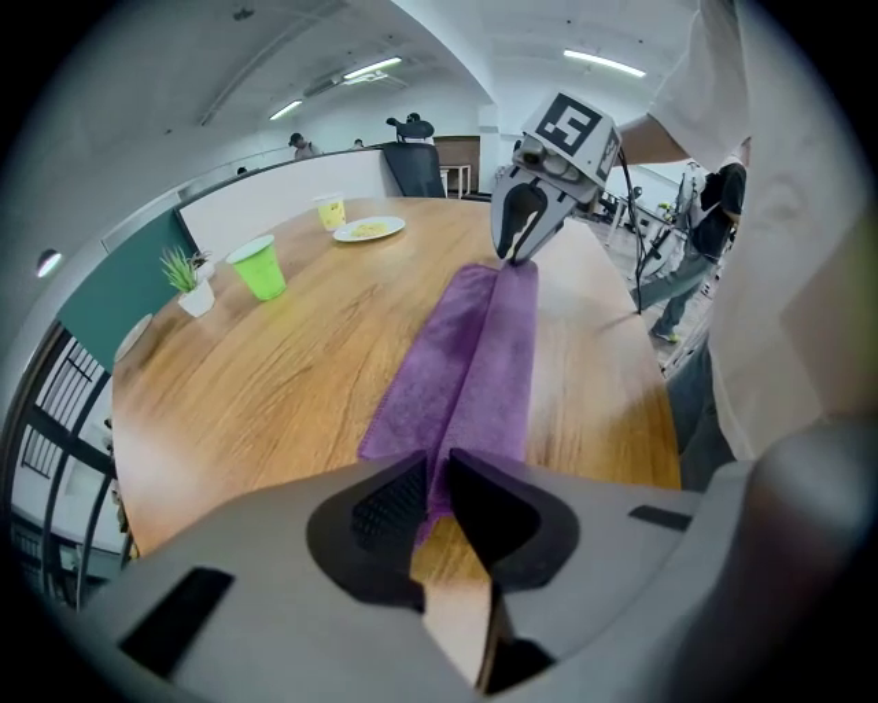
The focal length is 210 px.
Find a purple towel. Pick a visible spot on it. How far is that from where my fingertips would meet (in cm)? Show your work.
Where the fingertips would meet: at (450, 445), depth ≈ 11.0 cm
Purple towel: at (458, 389), depth ≈ 16.0 cm
Ahead = object depth − fingertip depth = 16.0 − 11.0 = 5.0 cm
Right of the fingertips ≈ 1.0 cm
Down from the fingertips ≈ -2.3 cm
Straight-line distance = √(ahead² + right² + down²) = √(5.0² + 1.0² + (-2.3)²) = 5.6 cm
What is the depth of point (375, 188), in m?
0.987
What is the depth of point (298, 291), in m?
0.262
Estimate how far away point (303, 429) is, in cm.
13.8
